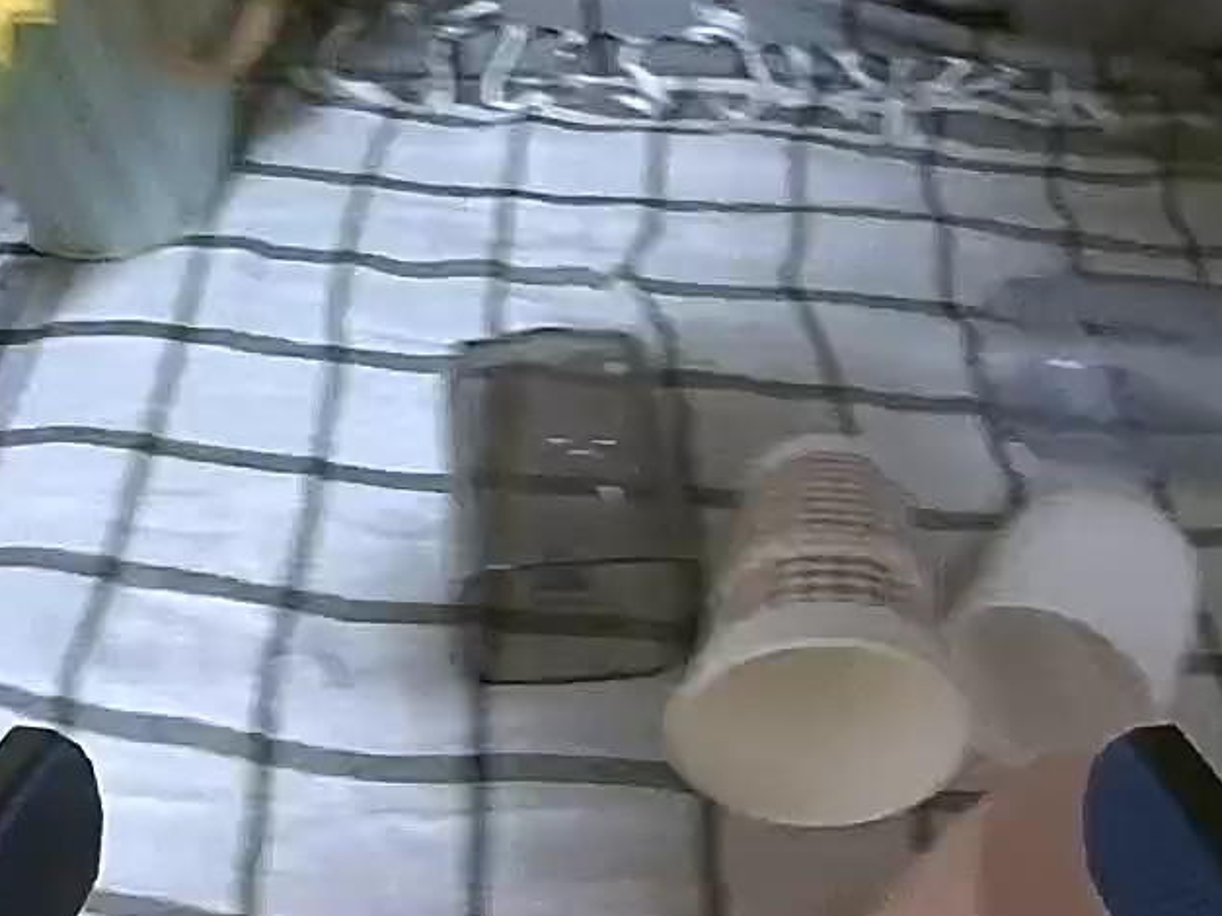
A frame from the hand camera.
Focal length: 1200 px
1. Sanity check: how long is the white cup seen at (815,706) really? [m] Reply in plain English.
Taking its longest dimension, the white cup seen at (815,706) measures about 0.094 m.
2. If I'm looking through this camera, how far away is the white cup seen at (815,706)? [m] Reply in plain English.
From the viewpoint of this photo, the white cup seen at (815,706) is 0.279 m away.
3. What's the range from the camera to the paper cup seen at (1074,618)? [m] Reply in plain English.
In camera coordinates, the paper cup seen at (1074,618) has a depth of 0.277 m.
